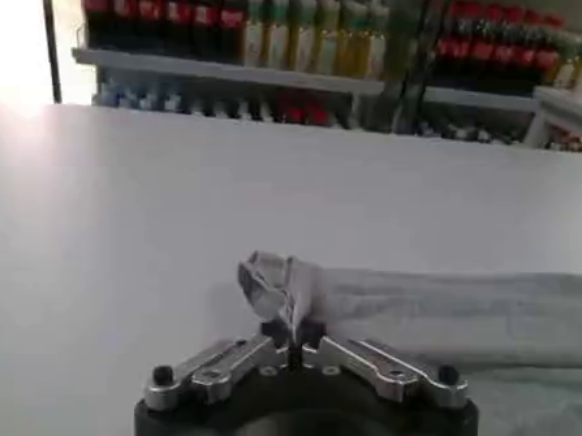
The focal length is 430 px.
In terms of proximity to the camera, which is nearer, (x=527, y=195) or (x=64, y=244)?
(x=64, y=244)

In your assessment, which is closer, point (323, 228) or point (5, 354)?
point (5, 354)

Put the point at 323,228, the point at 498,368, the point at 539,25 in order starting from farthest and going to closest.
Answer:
the point at 539,25 > the point at 323,228 > the point at 498,368

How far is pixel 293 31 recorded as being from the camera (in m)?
1.23

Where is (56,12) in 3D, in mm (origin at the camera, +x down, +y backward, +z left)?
(-806, -1629, 918)

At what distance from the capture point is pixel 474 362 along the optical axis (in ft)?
0.73

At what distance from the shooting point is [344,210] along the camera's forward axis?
1.224 feet

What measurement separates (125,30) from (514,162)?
1035 millimetres

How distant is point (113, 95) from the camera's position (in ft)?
4.41

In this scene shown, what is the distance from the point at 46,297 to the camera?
0.733 ft

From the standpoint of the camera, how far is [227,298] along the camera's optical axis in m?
0.25

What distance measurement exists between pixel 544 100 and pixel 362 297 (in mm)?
1184

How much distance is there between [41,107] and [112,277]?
1.123 ft

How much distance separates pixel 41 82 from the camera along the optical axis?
5.783 ft

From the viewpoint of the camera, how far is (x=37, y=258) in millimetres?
251

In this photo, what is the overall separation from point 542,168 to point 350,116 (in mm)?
971

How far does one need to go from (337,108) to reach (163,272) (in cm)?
132.2

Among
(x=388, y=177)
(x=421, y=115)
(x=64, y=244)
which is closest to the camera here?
(x=64, y=244)

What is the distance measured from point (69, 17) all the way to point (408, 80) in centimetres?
131.0

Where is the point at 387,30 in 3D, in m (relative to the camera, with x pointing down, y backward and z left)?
(-0.542, -1.266, -0.277)

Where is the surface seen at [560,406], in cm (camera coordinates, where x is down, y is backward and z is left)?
(8.9, -20.7, -12.6)

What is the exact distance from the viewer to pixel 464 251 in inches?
13.46

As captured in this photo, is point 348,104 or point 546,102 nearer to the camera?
point 546,102
